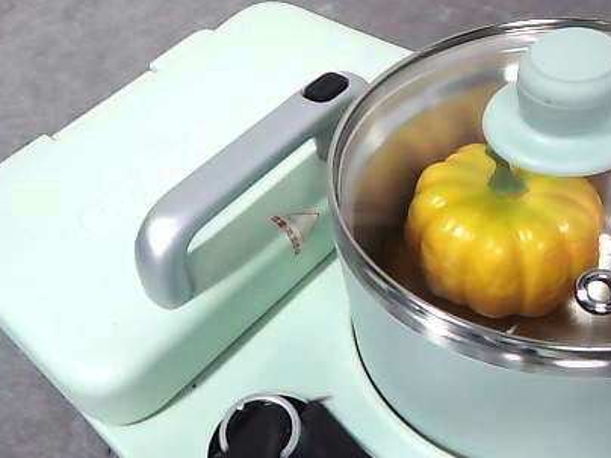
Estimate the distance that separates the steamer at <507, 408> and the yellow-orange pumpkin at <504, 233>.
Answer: 78 mm
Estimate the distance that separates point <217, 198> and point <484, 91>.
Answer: 124 mm
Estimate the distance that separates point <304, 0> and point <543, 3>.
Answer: 199 mm
